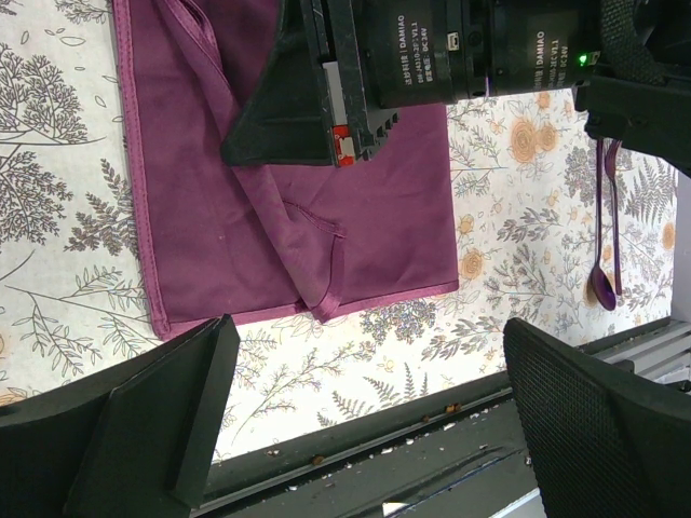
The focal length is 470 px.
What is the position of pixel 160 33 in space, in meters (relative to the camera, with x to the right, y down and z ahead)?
(-0.108, -0.132, 0.278)

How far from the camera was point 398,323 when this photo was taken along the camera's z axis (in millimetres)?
391

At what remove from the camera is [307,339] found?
1.131 feet

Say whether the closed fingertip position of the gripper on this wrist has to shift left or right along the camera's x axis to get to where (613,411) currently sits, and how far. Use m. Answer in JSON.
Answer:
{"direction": "right", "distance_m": 0.040}

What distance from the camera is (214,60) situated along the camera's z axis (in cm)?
28.8

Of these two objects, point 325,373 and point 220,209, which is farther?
point 325,373

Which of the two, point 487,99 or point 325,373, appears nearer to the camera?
point 325,373

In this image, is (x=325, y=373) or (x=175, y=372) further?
(x=325, y=373)

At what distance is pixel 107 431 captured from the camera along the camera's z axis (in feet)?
0.263

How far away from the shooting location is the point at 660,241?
642 mm

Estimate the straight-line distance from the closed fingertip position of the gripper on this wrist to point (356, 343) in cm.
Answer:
22.5

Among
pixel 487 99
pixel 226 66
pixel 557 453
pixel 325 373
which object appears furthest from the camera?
pixel 487 99

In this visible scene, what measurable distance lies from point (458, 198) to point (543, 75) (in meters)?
0.219

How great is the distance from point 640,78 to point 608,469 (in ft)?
0.479

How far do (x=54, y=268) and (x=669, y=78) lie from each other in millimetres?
300

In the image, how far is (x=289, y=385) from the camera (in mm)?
340

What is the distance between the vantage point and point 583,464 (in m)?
0.089

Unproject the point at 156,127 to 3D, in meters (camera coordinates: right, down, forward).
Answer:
(-0.111, -0.077, 0.280)

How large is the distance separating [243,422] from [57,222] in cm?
17.0

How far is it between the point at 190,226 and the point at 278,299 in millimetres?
78

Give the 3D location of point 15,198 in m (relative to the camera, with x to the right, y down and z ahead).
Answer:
(-0.169, -0.031, 0.248)

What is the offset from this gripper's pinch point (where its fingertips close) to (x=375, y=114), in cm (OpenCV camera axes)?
(0.8, -9.1, 8.0)

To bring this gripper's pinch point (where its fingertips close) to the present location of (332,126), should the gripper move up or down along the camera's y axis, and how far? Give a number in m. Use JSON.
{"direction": "up", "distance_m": 0.084}

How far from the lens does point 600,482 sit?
0.082 m

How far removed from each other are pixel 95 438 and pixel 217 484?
0.902ft

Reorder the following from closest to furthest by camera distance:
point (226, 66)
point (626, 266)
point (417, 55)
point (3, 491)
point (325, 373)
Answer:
point (3, 491) → point (417, 55) → point (226, 66) → point (325, 373) → point (626, 266)

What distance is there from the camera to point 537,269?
0.488 meters
